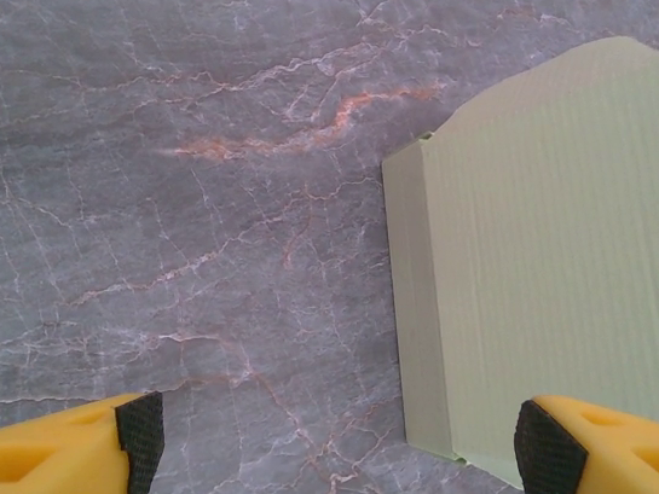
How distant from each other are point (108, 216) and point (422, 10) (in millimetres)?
229

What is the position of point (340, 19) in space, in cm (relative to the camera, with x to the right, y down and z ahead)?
(0.6, -12.7, 26.4)

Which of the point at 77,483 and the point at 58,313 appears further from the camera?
the point at 58,313

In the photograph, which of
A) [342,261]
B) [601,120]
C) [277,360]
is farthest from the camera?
[342,261]

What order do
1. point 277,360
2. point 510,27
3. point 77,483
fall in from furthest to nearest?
1. point 510,27
2. point 277,360
3. point 77,483

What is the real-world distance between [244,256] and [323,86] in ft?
0.336

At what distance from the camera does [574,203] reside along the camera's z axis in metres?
0.175

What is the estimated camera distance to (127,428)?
0.081 meters

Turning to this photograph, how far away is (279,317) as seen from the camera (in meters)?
0.220

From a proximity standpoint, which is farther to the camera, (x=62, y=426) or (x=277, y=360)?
(x=277, y=360)

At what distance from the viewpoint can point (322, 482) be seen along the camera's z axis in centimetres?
21.7

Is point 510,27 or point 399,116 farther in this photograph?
point 510,27

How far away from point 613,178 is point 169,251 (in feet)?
0.568

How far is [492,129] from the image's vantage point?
0.660 feet

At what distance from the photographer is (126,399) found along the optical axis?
0.281ft

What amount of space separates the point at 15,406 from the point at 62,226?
6.6cm

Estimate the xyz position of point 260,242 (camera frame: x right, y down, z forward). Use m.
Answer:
(-0.032, -0.002, 0.221)

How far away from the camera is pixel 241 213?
0.218m

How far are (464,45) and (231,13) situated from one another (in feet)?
0.529

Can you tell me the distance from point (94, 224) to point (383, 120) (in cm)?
16.0

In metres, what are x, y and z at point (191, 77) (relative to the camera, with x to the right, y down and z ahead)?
(-0.063, -0.077, 0.217)

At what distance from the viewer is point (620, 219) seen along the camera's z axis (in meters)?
0.163

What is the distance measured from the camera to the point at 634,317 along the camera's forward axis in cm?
16.0
